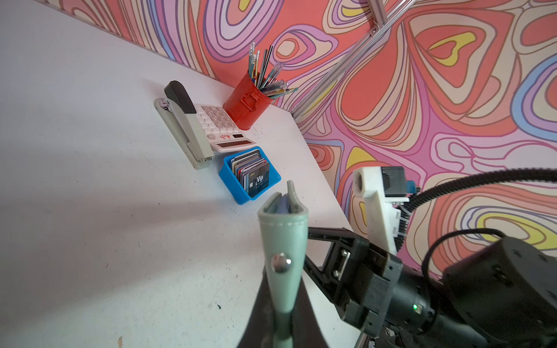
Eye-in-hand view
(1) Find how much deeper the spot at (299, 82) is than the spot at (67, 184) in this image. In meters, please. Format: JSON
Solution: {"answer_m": 0.567}
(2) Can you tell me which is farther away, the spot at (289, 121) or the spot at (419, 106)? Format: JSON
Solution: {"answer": "spot at (289, 121)"}
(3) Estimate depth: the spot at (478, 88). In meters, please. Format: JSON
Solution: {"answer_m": 0.555}
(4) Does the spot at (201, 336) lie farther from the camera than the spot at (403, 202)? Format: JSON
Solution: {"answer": true}
